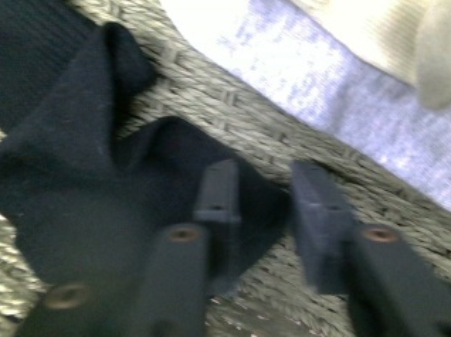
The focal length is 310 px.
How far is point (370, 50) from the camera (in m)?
0.083
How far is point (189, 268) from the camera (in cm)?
6.0
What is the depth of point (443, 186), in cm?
9.6
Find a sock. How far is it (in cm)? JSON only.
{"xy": [88, 190], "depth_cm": 10.4}
